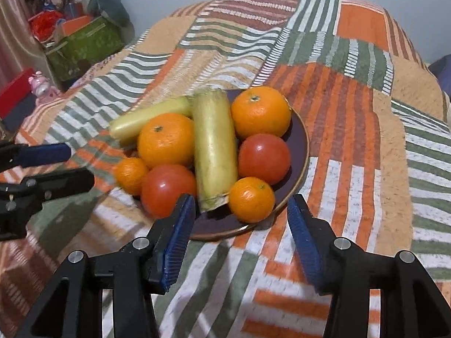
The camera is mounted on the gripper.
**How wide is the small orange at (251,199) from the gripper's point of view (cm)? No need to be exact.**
3 cm

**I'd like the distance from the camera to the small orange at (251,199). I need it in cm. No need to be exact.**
16 cm

